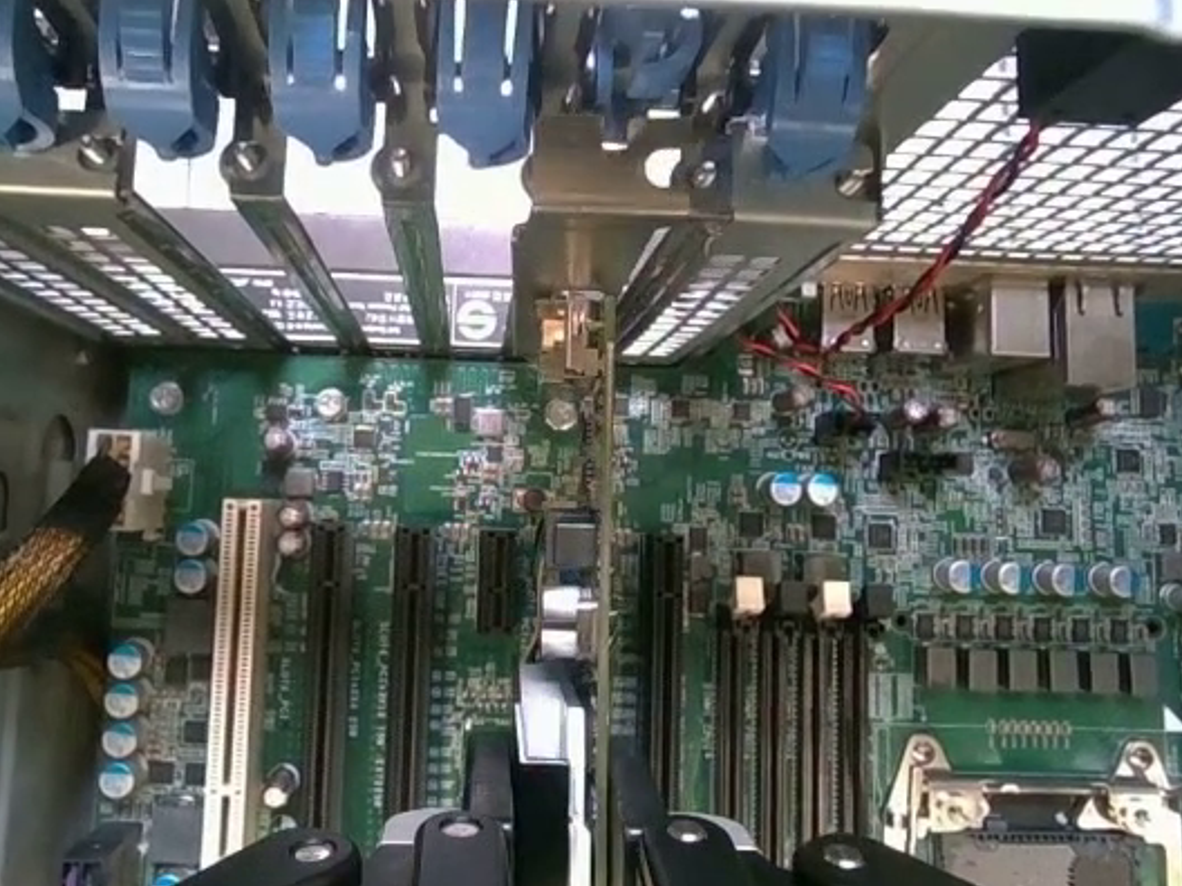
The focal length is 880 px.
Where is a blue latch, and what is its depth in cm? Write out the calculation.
Pixel: (493, 72)
Opposite edges: (437, 80), (529, 83)
Apparent size = sqrt((529 - 437)^2 + (83 - 80)^2) = 92 px
Real size ≈ 1.1 cm
Distance from the camera = focal length * real size / apparent size = 880 * 1.1 / 92 = 10.5 cm
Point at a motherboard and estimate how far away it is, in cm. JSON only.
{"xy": [851, 466], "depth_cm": 22.7}
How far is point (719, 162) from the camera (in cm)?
11.9
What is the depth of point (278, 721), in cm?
21.5
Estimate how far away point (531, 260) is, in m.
0.14
